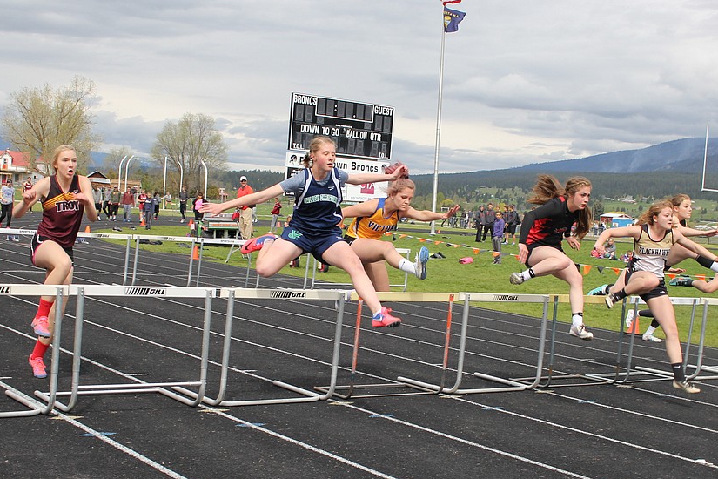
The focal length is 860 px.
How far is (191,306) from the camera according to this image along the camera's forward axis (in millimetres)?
13275

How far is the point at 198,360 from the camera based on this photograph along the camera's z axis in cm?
912

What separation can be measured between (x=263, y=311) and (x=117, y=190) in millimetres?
47782

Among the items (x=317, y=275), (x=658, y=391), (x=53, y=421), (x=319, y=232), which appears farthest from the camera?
(x=317, y=275)

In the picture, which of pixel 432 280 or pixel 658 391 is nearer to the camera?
pixel 658 391

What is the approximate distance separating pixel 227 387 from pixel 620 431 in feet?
11.6

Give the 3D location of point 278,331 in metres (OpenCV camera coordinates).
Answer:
(-1.08, 1.25, 11.62)

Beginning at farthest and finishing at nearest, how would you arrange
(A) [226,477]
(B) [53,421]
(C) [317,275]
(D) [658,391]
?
(C) [317,275] → (D) [658,391] → (B) [53,421] → (A) [226,477]

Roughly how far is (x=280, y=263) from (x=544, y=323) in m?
3.07

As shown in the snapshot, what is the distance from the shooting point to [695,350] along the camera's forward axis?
1343cm

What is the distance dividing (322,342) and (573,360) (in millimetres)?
3365

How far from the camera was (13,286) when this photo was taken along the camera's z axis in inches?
236

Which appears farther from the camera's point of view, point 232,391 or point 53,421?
point 232,391

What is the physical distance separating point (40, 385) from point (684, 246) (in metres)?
6.59

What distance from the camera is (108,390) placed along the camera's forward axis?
7.19 metres

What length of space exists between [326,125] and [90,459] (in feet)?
82.3

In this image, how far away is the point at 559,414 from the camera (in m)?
7.71

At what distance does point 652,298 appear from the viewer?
8876mm

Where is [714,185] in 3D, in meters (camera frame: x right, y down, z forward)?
(20.91, -3.20, 50.15)

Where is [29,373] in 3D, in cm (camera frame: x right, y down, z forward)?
(-297, 121, 776)

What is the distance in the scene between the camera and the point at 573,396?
8.66 meters

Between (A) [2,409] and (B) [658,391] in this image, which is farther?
(B) [658,391]

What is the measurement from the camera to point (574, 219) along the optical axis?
8.31m
